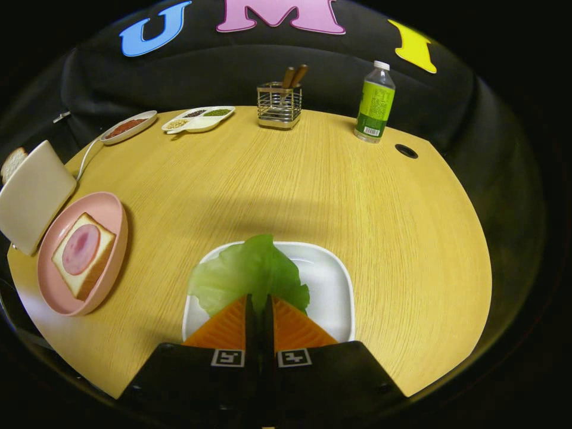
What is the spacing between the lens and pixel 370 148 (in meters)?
0.325

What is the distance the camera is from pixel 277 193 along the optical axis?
0.233 m

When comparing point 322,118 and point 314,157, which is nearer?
point 314,157

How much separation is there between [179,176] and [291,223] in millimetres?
186

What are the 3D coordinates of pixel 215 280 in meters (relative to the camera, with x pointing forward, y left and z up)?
(0.148, 0.058, -0.064)

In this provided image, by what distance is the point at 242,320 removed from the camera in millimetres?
100

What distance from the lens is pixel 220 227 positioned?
198 millimetres

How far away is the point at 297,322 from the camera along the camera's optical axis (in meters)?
0.101

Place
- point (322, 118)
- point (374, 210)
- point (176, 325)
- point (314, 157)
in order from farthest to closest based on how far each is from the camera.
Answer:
point (322, 118)
point (314, 157)
point (374, 210)
point (176, 325)

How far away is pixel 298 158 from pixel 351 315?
0.245 meters

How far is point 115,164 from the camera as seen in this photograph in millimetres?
293

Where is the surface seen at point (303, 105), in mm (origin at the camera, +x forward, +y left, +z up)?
(487, -62, 366)

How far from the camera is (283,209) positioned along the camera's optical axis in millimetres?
218

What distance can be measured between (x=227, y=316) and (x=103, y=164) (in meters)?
0.490

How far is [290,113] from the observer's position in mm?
325

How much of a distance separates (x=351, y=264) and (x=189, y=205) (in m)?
0.197

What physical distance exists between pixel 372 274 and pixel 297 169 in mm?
181

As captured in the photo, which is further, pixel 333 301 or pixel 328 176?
pixel 328 176

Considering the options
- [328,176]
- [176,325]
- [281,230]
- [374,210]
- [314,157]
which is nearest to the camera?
[176,325]

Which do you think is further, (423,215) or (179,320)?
(423,215)

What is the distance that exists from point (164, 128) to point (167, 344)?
1.588ft

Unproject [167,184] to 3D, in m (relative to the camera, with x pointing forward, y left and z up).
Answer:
(0.240, 0.168, 0.052)

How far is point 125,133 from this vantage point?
13.74 inches
